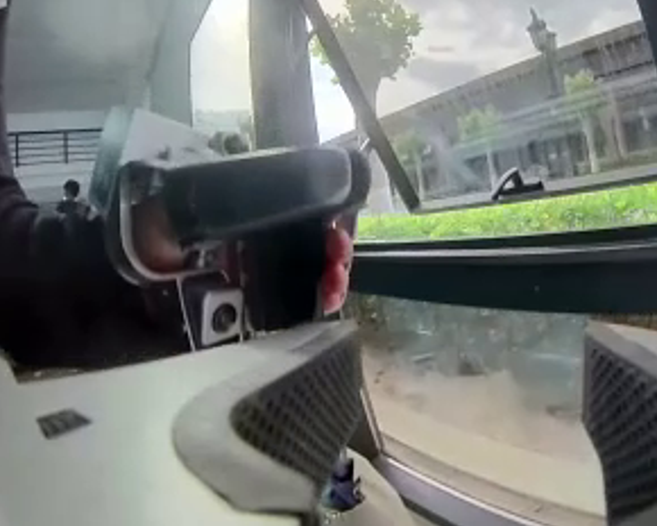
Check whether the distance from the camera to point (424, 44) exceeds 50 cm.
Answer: Yes.
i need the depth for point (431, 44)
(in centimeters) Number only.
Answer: 63.6
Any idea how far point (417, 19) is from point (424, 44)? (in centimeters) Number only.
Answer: 6.1
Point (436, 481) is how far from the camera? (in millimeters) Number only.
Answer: 985
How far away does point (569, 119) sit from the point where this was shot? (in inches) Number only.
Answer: 20.1
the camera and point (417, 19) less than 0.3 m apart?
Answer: No.
